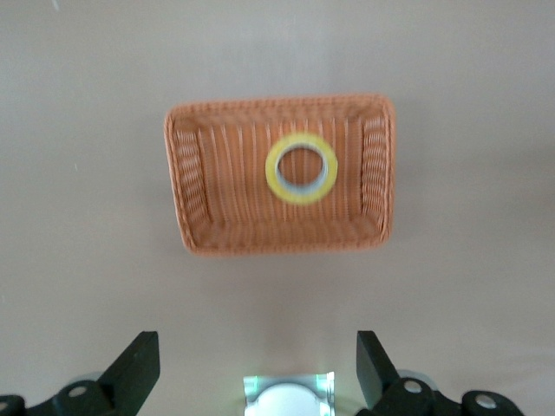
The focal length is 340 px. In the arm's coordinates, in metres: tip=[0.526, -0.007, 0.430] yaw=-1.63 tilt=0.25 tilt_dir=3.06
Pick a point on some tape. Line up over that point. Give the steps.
Tape: pixel (290, 192)
Going straight down, the gripper lands at: (274, 166)
Gap right in the picture ≈ 0.025 m
Gap up in the picture ≈ -0.044 m
Picture right, in the arm's axes = (cos(yaw), sin(yaw)) = (cos(-1.63), sin(-1.63)) = (-0.059, -0.998)
Picture up, in the arm's axes = (-sin(yaw), cos(yaw)) = (0.998, -0.059)
Move = gap right · picture right + gap up · picture up = 0.025 · (-0.059, -0.998) + (-0.044) · (0.998, -0.059) = (-0.045, -0.022) m
New position = tip + move = (0.526, -0.007) + (-0.045, -0.022) = (0.481, -0.029) m
Distance to move = √((-0.045)² + (-0.022)²) = 0.050 m
Lined up before moving (within 0.02 m)? 0.050 ≥ 0.02, so no
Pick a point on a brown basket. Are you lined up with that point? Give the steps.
Brown basket: pixel (218, 142)
Going straight down, the gripper lands at: (274, 166)
Gap right in the picture ≈ -0.093 m
Gap up in the picture ≈ 0.040 m
Picture right, in the arm's axes = (cos(yaw), sin(yaw)) = (cos(-1.63), sin(-1.63)) = (-0.059, -0.998)
Picture up, in the arm's axes = (-sin(yaw), cos(yaw)) = (0.998, -0.059)
Move = gap right · picture right + gap up · picture up = -0.093 · (-0.059, -0.998) + 0.040 · (0.998, -0.059) = (0.045, 0.090) m
New position = tip + move = (0.526, -0.007) + (0.045, 0.090) = (0.571, 0.083) m
Distance to move = √(0.045² + 0.090²) = 0.101 m
Lined up (within 0.02 m)? 0.101 ≥ 0.02, so no
